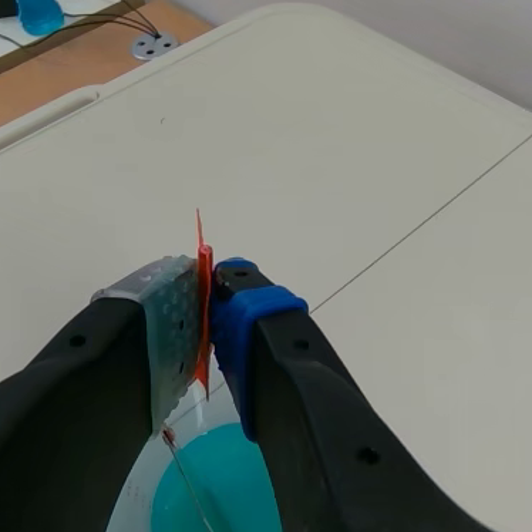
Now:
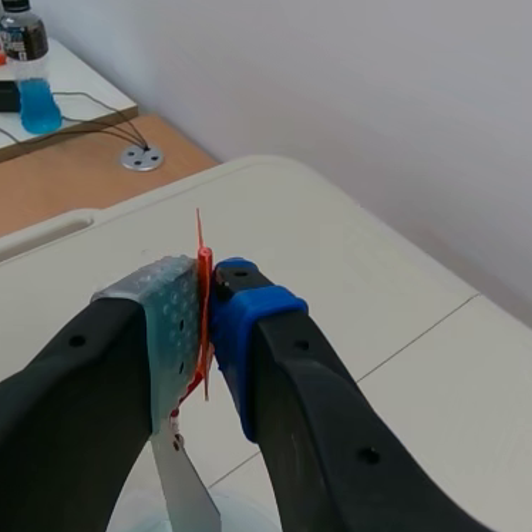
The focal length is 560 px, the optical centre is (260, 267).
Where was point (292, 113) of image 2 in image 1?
out of view
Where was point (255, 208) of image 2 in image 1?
[278, 60]
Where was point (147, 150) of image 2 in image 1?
[158, 37]
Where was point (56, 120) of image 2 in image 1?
[57, 17]
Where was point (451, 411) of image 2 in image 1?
[527, 254]
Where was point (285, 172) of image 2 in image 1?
[308, 18]
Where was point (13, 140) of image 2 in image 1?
[16, 45]
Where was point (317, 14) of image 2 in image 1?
out of view
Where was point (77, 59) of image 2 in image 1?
out of view
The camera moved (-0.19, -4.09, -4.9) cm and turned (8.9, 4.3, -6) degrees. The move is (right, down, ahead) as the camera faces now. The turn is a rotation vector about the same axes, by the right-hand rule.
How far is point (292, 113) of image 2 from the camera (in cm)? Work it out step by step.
Match in image 1: out of view, so can't triangulate
Depth ~ 76.6 cm
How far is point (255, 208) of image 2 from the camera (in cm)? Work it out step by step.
Match in image 1: (278, 60)
Lens distortion: small
With the camera's turn undone = (278, 60) rotated by (-8.9, -4.3, 6) degrees = (252, 155)
Shift in y = 155 - 208 = -53 px
Pixels from centre = 155 - 267 = -112 px
Depth = (focal length * move down - pixels from centre * move ahead) / shift = (560 * (-4.09) - (-112) * (-4.9)) / (-53) = (-2290.4 - 548.8) / (-53) = -2839.2 / (-53) = 53.6 cm
